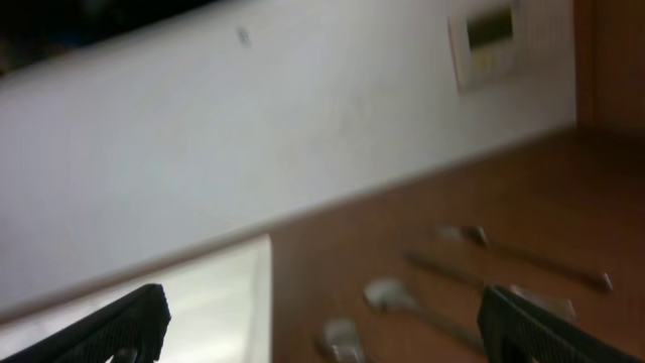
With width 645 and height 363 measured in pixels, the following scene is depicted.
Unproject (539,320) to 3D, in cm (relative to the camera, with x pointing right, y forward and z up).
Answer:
(4.8, 7.0, -3.0)

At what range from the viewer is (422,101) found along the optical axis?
599 millimetres

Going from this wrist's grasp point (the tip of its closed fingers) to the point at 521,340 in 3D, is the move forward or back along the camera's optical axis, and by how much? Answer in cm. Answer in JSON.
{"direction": "back", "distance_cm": 2.0}

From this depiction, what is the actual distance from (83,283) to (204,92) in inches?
18.14

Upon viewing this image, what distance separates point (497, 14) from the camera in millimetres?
554

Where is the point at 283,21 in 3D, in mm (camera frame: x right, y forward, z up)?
(-59, 531, 258)

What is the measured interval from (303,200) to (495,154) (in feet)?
1.257

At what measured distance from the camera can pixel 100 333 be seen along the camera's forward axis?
68 mm

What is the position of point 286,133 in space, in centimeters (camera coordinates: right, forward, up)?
(-6.0, 59.4, 8.4)

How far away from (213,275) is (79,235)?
340mm

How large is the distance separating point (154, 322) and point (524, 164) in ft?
2.052

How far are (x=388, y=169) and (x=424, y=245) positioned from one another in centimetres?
22.6

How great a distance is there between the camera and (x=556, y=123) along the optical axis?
0.644 meters

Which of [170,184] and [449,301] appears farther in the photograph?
[170,184]

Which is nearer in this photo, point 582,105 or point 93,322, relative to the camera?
point 93,322

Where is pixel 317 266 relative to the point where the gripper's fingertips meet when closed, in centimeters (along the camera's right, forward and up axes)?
(-0.2, 37.7, -9.0)

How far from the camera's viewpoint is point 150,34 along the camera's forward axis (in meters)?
0.520

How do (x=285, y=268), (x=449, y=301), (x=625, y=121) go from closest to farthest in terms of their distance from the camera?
(x=449, y=301) < (x=285, y=268) < (x=625, y=121)

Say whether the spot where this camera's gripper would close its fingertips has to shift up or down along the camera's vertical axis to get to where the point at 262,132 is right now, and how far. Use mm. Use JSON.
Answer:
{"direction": "up", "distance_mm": 120}

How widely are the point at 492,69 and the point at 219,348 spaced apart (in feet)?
2.027

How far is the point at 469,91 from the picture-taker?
601 millimetres

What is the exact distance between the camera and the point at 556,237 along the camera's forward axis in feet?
1.247

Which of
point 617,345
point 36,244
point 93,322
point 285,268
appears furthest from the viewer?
point 36,244

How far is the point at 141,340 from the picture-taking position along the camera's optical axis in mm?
82

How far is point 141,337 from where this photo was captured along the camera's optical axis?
0.082m

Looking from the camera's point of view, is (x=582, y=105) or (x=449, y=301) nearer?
(x=449, y=301)

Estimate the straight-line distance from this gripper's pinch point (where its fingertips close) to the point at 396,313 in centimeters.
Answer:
28.9
